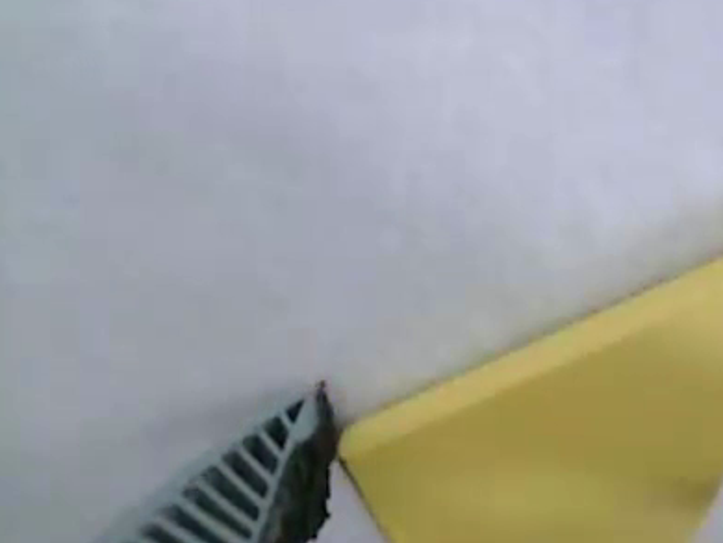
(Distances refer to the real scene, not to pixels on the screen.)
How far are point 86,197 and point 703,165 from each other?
7.6 centimetres

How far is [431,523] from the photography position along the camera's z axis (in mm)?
115

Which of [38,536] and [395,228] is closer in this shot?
[395,228]

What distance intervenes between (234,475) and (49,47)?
5.7cm

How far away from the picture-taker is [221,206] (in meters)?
0.106

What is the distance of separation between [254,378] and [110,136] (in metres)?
0.037

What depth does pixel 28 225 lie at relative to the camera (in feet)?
0.363

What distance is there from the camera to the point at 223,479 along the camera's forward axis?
0.102 meters

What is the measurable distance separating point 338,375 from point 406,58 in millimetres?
42

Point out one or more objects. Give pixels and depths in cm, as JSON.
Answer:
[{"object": "flat yellow wooden triangle", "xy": [581, 512], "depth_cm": 11.3}]

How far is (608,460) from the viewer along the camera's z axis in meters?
0.110

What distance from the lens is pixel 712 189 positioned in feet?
0.322

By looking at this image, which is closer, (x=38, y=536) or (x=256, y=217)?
(x=256, y=217)

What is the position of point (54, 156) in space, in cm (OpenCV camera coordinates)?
(-3.9, -1.5, 10.7)

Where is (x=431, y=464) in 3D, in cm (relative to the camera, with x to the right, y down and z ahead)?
(0.9, 2.6, 11.2)

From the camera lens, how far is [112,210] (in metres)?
0.109

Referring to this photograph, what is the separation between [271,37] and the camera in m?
0.098
